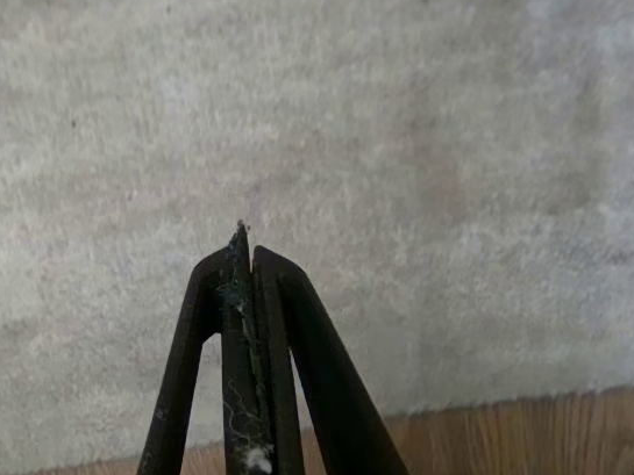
deeper object, the point at (209, 74) vs the point at (600, 366): the point at (600, 366)
distance from camera to the point at (378, 38): 19 inches
the point at (565, 74) camera distance: 20 inches
camera depth of the point at (389, 328): 21 inches
point-to-point distance the point at (572, 372)–the point at (209, 74): 12 inches
depth reading for the point at (437, 195): 20 inches
distance camera to the point at (572, 372): 21 inches
